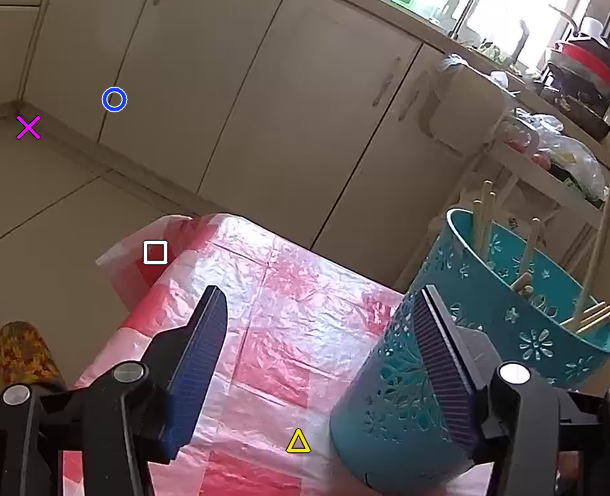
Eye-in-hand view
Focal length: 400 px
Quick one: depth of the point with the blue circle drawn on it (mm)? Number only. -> 1037
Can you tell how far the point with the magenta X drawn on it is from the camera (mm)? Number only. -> 1084
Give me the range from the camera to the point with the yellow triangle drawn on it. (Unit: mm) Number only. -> 235
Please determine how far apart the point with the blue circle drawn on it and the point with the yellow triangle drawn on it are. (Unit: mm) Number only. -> 1120
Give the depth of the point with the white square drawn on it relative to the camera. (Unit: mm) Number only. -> 450
